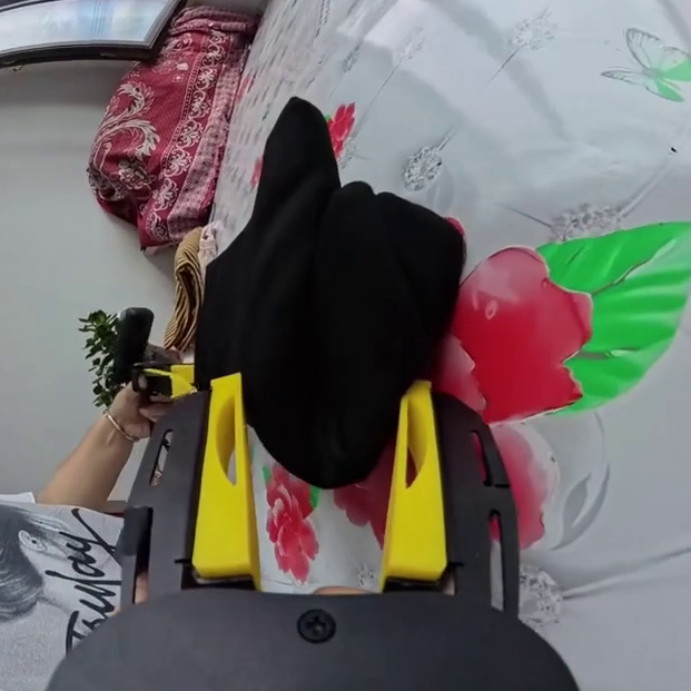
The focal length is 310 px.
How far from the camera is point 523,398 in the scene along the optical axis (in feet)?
0.32

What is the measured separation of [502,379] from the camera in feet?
0.34

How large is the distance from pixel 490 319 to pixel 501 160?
6.6cm

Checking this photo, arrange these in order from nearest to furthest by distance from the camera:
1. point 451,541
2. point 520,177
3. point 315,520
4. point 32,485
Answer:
point 451,541 → point 520,177 → point 315,520 → point 32,485

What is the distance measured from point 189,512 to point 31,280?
1516mm

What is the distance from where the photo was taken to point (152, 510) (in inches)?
2.42

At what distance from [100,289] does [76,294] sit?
111 mm

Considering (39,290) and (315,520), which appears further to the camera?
(39,290)

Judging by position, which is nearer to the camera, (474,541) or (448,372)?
(474,541)

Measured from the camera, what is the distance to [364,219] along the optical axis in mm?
108

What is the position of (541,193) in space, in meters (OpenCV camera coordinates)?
(0.072, -0.056, 0.096)

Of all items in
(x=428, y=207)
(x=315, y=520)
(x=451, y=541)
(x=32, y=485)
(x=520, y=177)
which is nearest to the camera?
(x=451, y=541)

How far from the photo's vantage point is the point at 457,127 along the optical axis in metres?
0.13

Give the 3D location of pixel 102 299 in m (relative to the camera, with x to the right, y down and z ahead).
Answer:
(-1.002, -0.225, 1.054)

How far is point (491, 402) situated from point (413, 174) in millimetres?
121

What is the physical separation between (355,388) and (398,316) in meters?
0.03

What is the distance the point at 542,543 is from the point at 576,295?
0.08 m

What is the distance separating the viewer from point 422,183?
5.81 inches

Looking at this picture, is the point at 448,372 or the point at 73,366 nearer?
the point at 448,372

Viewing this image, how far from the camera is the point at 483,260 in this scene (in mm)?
116

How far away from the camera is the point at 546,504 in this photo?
0.08m

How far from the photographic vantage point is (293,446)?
118 millimetres

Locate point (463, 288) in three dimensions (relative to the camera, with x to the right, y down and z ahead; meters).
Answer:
(0.048, -0.024, 0.123)
